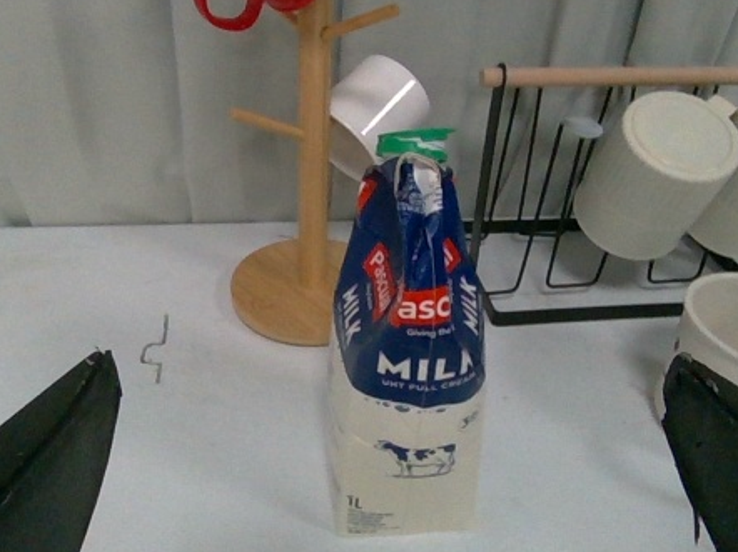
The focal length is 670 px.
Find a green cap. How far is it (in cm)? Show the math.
Location: (421, 140)
Edges: (378, 145), (444, 145)
Span in pixels = 444 - 378 = 66 px
Physical span ≈ 2.8 cm
Distance from the camera = focal length × physical span / span in pixels = 670 × 2.8 / 66 = 28.4 cm
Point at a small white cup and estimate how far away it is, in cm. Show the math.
Location: (655, 174)
Edges: (598, 246), (710, 100)
Span in pixels = √((710 - 598)² + (246 - 100)²) = 184 px
Physical span ≈ 12.0 cm
Distance from the camera = focal length × physical span / span in pixels = 670 × 12.0 / 184 = 43.7 cm
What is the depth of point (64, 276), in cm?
54.0
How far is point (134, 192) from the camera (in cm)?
57.9
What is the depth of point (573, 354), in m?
0.47
